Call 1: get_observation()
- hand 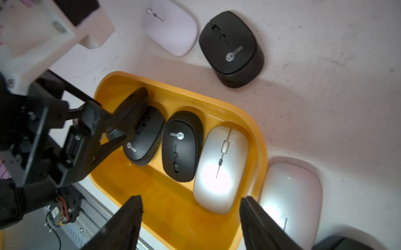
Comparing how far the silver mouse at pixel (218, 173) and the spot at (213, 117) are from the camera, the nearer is the silver mouse at pixel (218, 173).
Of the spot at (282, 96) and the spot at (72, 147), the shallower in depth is the spot at (72, 147).
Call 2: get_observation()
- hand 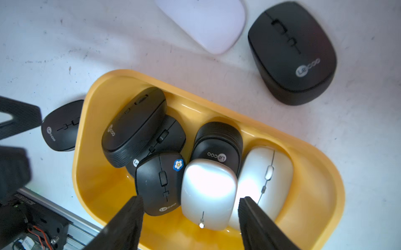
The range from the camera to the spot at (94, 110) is 14.5 cm.
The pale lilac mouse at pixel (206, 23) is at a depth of 16.9 cm.
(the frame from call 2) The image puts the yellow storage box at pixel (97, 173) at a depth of 17.4 cm.
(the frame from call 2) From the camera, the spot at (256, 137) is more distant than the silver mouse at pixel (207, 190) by 3.0 cm.
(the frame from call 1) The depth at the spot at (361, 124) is 15.6 cm.
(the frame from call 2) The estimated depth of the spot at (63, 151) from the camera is 20.8 cm.
